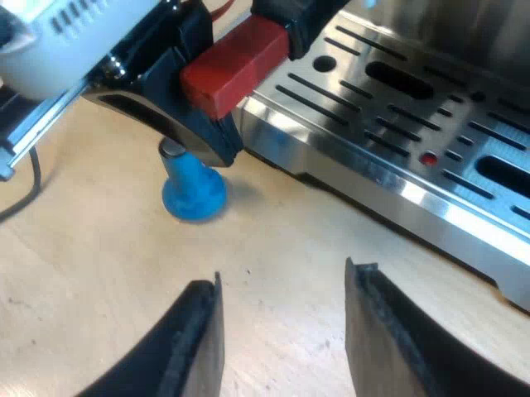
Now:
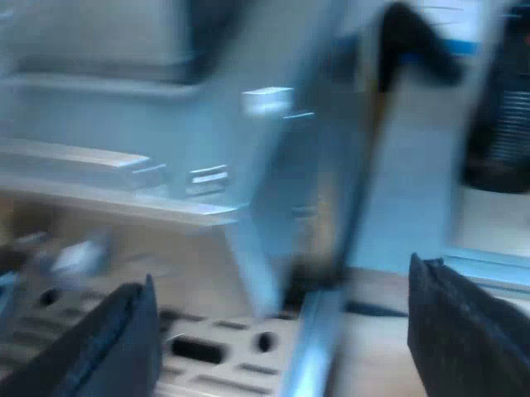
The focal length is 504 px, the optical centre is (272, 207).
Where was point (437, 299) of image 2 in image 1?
on the gripper
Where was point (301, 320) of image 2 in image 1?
out of view
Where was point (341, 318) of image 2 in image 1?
out of view
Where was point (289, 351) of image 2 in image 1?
out of view
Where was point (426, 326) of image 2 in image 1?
on the gripper
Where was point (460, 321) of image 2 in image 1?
on the gripper
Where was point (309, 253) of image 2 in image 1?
out of view
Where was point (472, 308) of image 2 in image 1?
on the gripper
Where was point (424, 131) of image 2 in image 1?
out of view
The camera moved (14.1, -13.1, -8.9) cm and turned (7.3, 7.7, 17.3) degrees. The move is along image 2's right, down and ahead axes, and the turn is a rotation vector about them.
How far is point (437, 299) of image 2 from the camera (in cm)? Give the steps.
In image 1: it moves with the camera, so can't triangulate
Estimated depth ≈ 9.9 cm
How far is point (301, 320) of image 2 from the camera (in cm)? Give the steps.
In image 1: out of view, so can't triangulate
Estimated depth ≈ 43.3 cm
